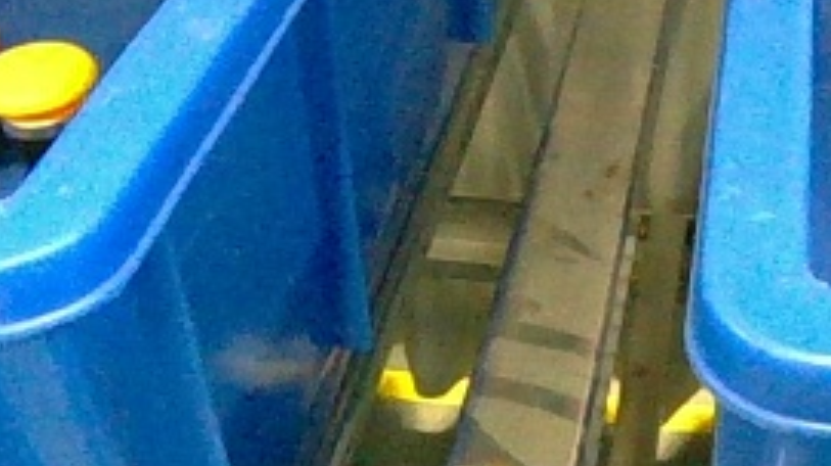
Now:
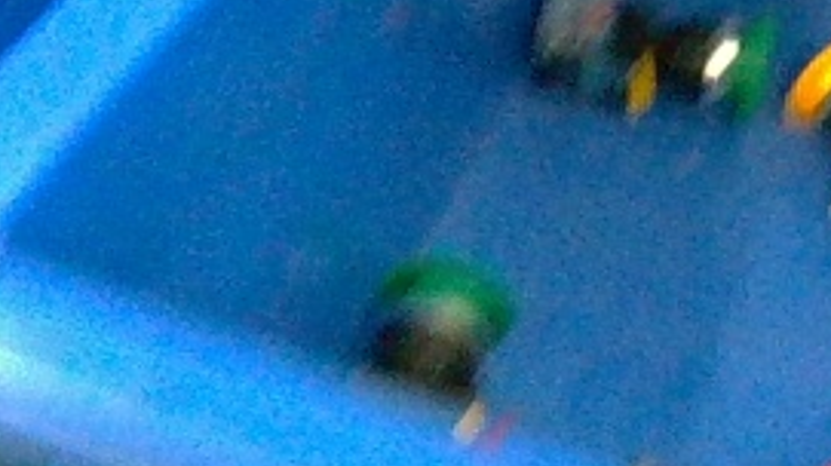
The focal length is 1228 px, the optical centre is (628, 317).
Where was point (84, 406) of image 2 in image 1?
moved
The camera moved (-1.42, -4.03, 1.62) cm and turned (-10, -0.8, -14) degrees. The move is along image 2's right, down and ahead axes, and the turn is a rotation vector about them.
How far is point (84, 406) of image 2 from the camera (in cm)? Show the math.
Match in image 1: it moved, so can't triangulate
Estimated depth: about 13.8 cm
